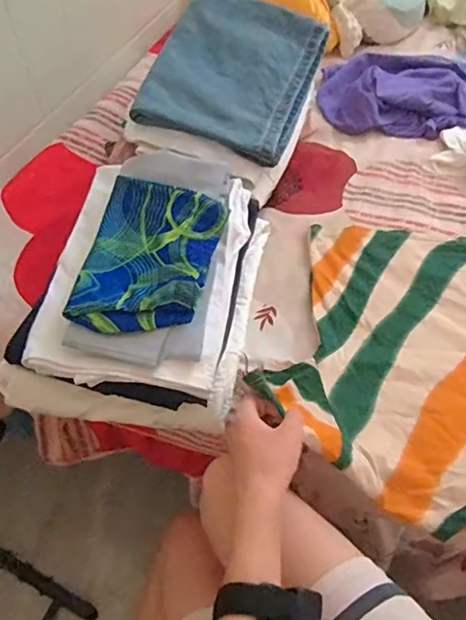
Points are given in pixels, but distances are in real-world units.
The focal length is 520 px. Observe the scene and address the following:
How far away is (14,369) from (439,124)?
0.917 m

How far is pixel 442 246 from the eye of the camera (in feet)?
2.795

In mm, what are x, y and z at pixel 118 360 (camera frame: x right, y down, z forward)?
(-136, 60, 617)

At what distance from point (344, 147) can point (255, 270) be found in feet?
1.272

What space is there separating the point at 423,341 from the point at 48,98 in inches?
31.22

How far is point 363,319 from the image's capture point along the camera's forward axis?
771 mm

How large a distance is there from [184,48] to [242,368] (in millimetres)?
546

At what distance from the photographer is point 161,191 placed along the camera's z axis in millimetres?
717

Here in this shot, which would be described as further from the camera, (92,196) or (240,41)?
(240,41)

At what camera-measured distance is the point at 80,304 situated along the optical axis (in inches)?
24.54

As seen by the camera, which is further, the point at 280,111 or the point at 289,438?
the point at 280,111

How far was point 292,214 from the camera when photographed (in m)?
0.906

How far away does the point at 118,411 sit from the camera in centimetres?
67.7

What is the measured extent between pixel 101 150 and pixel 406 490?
2.450ft

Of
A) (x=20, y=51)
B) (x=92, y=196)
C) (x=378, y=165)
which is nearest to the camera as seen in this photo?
(x=92, y=196)

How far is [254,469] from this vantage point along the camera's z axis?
20.39 inches

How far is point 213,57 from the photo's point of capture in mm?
860

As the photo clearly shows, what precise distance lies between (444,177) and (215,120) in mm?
456

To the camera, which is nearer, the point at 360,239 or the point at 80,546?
the point at 360,239

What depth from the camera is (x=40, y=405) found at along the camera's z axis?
68.1cm

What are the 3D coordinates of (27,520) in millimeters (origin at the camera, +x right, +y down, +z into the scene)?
(-428, 439, 1098)

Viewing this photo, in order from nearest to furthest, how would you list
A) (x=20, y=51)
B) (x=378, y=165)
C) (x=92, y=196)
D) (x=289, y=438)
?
(x=289, y=438)
(x=92, y=196)
(x=20, y=51)
(x=378, y=165)

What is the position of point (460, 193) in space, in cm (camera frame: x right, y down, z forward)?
(41.2, -21.3, 94.9)
